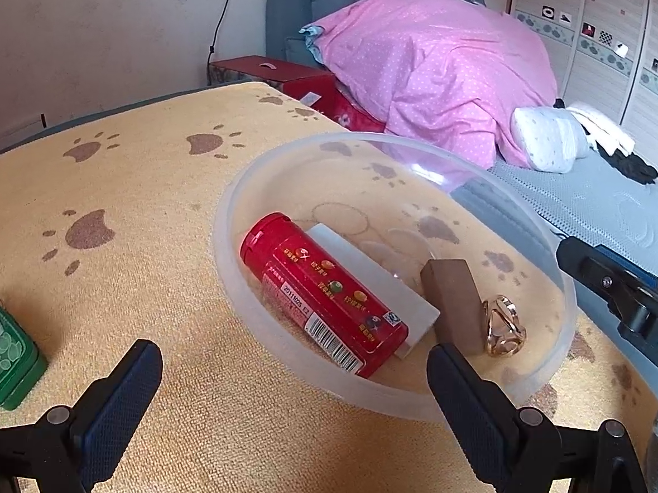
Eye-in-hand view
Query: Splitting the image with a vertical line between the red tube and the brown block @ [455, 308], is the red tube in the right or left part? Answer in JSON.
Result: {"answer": "left"}
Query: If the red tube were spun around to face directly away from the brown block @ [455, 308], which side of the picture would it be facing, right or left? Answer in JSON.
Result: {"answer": "left"}
